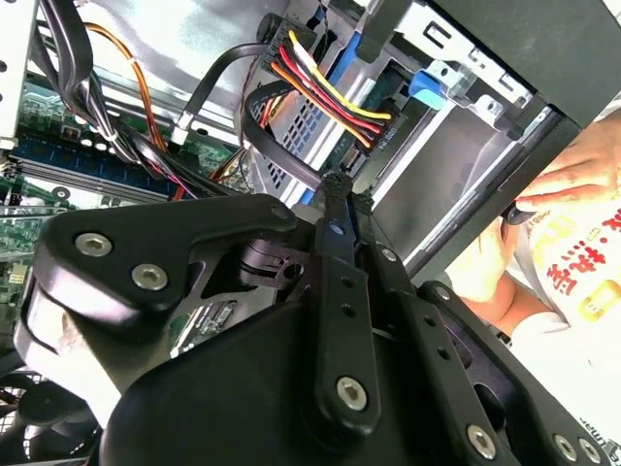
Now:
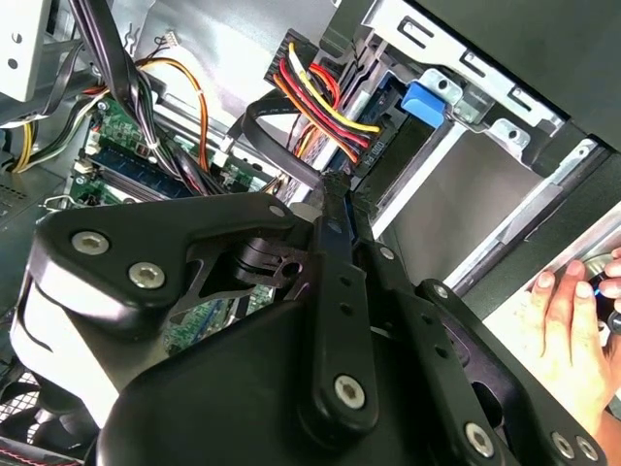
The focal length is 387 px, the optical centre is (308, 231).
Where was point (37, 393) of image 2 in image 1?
[15, 412]
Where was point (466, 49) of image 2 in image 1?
[474, 47]
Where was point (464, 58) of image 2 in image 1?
[471, 54]
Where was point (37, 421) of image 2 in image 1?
[25, 438]
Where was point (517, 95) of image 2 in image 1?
[505, 80]
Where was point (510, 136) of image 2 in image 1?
[489, 108]
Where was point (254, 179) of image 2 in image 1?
[204, 145]
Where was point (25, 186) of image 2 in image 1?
out of view
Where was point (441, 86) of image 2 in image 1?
[442, 74]
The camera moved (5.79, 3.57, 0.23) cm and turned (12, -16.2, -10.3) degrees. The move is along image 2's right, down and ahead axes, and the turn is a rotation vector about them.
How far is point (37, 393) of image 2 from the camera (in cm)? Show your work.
Match in image 1: (15, 412)
Lens distortion: small
Without the rotation = (15, 412) rotated by (-12, 16.2, 10.3) degrees = (109, 435)
Parallax in x = 109 - 37 = 72 px
Pixels from centre = 109 - 308 = -199 px
Depth = (focal length * move right - pixels from centre * move ahead) / parallax = (387 * 5.79 - (-199) * 0.23) / 72 = (2240.73 - (-45.77)) / 72 = 2286.5 / 72 = 31.8 cm
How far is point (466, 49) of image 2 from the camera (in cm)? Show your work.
Match in image 1: (474, 47)
Lens distortion: small
Without the rotation = (474, 47) rotated by (-12, 16.2, 10.3) degrees = (635, 160)
Parallax in x = 635 - 466 = 169 px
Pixels from centre = 635 - 308 = 327 px
Depth = (focal length * move right - pixels from centre * move ahead) / parallax = (387 * 5.79 - 327 * 0.23) / 169 = (2240.73 - 75.21) / 169 = 2165.52 / 169 = 12.8 cm
